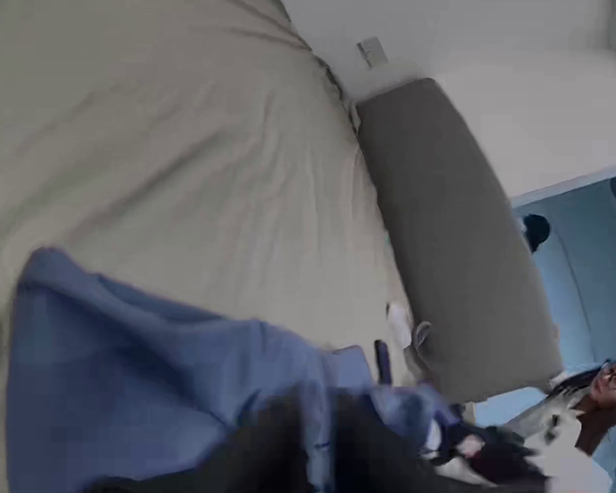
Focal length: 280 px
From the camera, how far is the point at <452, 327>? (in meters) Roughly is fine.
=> 0.82 meters
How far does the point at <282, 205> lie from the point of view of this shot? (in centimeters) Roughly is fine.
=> 36 centimeters
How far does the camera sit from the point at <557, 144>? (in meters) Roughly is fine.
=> 0.87 meters
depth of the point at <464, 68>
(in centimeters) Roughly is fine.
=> 121 centimeters
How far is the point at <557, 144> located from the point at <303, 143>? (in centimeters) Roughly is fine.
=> 119 centimeters
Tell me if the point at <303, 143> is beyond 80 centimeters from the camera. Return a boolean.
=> false
